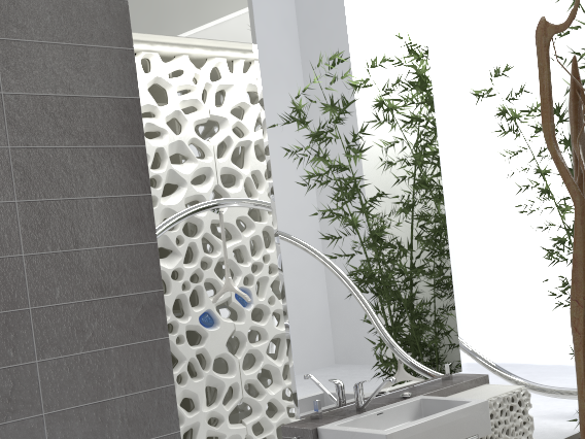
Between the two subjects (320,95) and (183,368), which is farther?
(183,368)

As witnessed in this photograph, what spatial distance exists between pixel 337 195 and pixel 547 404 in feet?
16.7

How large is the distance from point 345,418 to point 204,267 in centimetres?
279

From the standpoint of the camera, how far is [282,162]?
3868 millimetres

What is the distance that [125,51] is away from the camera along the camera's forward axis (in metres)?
2.58

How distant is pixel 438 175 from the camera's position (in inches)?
178

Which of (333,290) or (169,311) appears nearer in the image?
(333,290)

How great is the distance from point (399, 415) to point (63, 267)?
2.00m

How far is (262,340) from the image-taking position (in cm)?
661

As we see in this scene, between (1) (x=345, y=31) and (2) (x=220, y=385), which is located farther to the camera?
(2) (x=220, y=385)

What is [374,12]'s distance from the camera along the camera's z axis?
4.33 m

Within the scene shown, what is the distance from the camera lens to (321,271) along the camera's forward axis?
3.96 m

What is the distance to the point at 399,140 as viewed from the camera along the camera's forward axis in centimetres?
436

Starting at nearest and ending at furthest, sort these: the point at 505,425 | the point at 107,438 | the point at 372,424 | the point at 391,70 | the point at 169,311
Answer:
the point at 107,438 < the point at 372,424 < the point at 505,425 < the point at 391,70 < the point at 169,311

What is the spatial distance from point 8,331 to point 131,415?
0.41 metres

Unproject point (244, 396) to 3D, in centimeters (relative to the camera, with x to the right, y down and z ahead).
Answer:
(-34, 124, 641)

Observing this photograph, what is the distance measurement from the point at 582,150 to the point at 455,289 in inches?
345

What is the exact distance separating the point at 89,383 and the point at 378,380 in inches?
77.6

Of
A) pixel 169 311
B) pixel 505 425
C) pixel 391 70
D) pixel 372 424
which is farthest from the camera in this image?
pixel 169 311

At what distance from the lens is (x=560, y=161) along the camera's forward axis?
279 cm

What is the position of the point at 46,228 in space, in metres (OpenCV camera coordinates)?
(-0.62, 0.02, 2.38)

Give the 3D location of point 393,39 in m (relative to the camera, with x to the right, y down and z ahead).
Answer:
(0.49, -0.85, 4.40)

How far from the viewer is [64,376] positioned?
236cm
